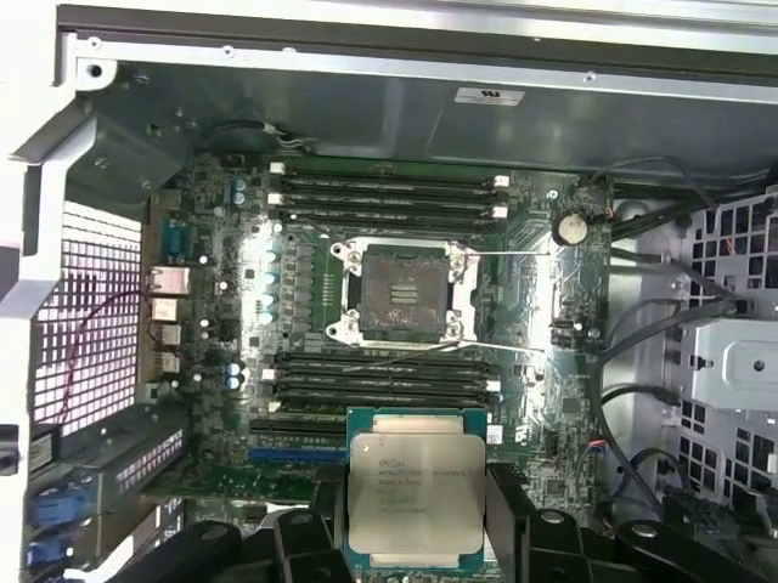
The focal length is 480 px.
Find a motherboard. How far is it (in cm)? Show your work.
Location: (325, 286)
Opposite edges: (154, 338), (600, 343)
Apparent size = √((600 − 154)² + (343 − 338)²) = 446 px
Real size ≈ 30.4 cm
Distance from the camera = focal length × real size ÷ apparent size = 480 × 30.4 ÷ 446 = 32.7 cm
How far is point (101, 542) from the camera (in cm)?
22.3
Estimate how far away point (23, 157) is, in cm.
18.6
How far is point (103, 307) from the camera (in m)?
0.255
